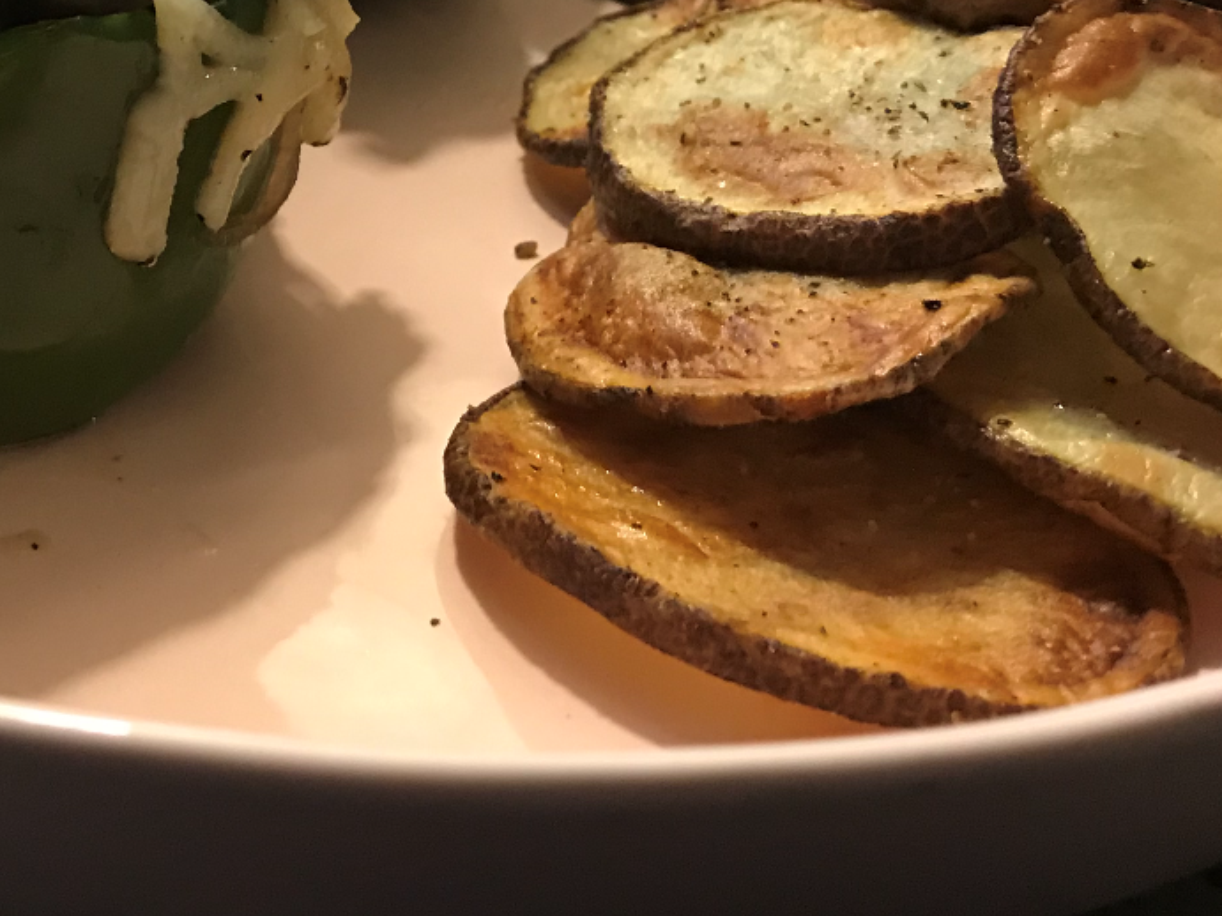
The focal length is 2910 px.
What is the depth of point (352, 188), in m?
0.315
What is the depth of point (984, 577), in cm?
24.5
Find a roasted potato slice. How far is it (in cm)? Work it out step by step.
Pixel: (824, 563)
Opposite edges: (444, 467), (1182, 646)
Apparent size = √((1182 − 444)² + (646 − 467)²) = 759 px
True size ≈ 6.4 cm
Distance from the camera = focal length × true size / apparent size = 2910 × 6.4 / 759 = 24.5 cm
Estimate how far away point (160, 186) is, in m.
0.265
